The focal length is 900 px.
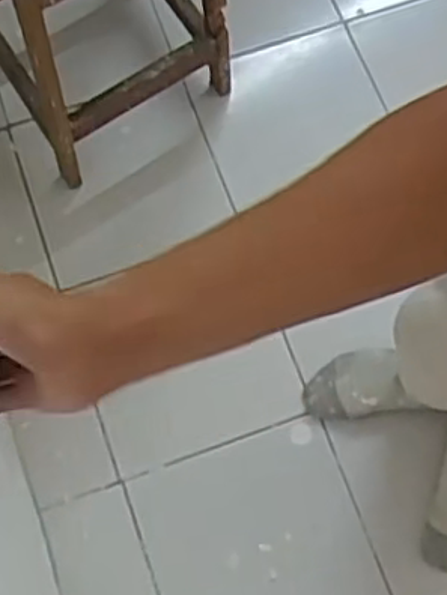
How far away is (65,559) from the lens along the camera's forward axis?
4.151 feet

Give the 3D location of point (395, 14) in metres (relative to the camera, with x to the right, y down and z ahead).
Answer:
(0.288, -0.476, 1.489)

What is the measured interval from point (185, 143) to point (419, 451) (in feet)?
1.899

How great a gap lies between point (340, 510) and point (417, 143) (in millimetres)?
957

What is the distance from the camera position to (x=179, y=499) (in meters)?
1.300

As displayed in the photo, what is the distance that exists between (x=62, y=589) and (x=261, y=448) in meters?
0.331

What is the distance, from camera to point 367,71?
1.571 meters

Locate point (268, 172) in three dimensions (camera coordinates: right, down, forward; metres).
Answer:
(0.082, -0.230, 1.636)

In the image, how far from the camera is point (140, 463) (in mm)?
1297

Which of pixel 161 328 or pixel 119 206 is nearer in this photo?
pixel 161 328

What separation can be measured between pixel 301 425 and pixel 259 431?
6.1 centimetres

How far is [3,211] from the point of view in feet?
4.541

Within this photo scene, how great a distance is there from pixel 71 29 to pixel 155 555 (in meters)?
0.836

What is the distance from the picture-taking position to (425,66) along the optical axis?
1602mm

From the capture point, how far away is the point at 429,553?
4.208 feet

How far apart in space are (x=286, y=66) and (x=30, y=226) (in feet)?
1.637

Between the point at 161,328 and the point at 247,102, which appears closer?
the point at 161,328

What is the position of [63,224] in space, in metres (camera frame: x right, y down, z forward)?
(-0.246, -0.113, 1.383)

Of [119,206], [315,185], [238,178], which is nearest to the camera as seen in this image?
[315,185]

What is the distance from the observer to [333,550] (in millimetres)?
1292

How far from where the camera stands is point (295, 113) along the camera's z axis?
1.566 metres

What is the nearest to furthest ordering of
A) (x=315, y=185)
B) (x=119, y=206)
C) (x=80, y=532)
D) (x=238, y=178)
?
(x=315, y=185) < (x=80, y=532) < (x=119, y=206) < (x=238, y=178)

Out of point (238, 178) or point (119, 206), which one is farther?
point (238, 178)
